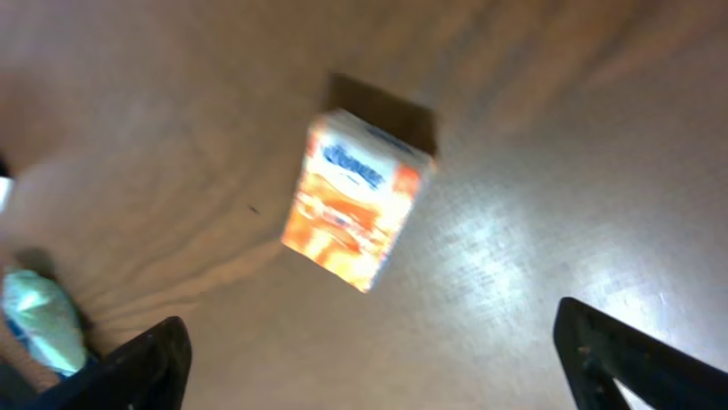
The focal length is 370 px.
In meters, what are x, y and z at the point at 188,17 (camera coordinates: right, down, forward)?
(-0.090, -0.097, 0.192)

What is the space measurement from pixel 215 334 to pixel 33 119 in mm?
222

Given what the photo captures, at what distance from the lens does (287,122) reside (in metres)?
0.197

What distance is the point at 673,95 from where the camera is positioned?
131 mm

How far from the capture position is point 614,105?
13.9 centimetres

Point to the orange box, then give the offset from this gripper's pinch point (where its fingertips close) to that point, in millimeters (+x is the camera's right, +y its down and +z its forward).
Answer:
[355, 199], offset (-2, -36, 71)

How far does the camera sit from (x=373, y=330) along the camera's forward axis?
24.2 centimetres

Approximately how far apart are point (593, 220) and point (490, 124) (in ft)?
0.202

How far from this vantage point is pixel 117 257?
0.325 meters

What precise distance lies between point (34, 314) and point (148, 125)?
28.5 centimetres

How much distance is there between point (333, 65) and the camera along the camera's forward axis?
0.571ft

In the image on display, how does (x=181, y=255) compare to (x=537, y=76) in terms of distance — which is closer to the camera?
(x=537, y=76)

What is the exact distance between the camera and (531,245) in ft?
0.577

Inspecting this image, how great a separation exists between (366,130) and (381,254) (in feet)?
0.192

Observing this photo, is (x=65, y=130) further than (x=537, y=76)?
Yes

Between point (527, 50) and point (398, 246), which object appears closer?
point (527, 50)

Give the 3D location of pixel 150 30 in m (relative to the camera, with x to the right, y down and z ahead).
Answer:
(-0.117, -0.097, 0.204)

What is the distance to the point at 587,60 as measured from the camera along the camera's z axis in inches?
5.37
